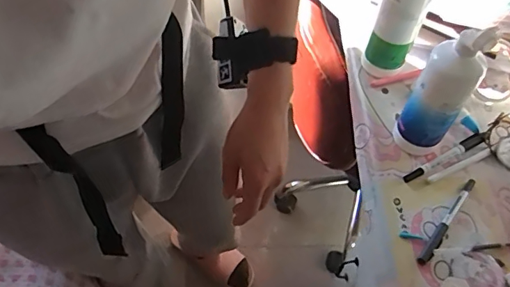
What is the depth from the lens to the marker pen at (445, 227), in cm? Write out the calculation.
Edge pixels: (474, 180), (419, 265)
Real size across the view: about 11.7 cm
Size in pixels = sqrt((474 - 419)^2 + (265 - 180)^2) = 101 px
Focal length: about 480 px
Distance from the camera = focal length * real size / size in pixels = 480 * 11.7 / 101 = 55.6 cm
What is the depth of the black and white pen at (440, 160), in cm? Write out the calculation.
Edge pixels: (406, 183), (485, 135)
Real size across the view: about 11.7 cm
Size in pixels = sqrt((485 - 406)^2 + (183 - 135)^2) = 92 px
Distance from the camera = focal length * real size / size in pixels = 480 * 11.7 / 92 = 61.0 cm
